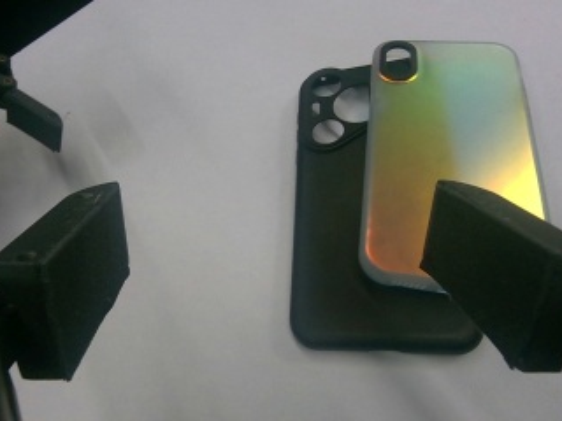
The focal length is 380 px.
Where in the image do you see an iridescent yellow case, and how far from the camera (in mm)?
(448,148), 191 mm

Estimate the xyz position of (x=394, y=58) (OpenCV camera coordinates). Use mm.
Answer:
(64, -87, 225)

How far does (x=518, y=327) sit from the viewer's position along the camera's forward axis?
78 mm

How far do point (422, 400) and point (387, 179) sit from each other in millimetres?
95

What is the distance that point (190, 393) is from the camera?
0.173 meters

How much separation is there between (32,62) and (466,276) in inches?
17.18

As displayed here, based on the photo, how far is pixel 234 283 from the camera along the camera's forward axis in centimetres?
19.5

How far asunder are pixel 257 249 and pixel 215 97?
12.7 cm

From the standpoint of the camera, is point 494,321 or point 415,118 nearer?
point 494,321

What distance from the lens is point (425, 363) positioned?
0.158 meters

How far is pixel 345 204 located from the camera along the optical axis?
19.1cm

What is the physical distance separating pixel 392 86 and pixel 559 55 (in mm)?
91

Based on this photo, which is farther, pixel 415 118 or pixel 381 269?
pixel 415 118

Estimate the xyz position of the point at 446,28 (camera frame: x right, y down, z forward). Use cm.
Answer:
(10.3, -11.4, 24.6)

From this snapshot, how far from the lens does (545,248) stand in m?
0.073

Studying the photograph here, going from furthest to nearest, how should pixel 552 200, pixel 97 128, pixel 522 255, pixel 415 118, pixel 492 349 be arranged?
pixel 97 128 → pixel 415 118 → pixel 552 200 → pixel 492 349 → pixel 522 255

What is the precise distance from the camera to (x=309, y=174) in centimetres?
20.4

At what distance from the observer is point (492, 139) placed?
191 mm

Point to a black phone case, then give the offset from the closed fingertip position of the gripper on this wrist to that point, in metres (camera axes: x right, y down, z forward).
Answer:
(334,262), offset (0.025, 0.017, 0.065)
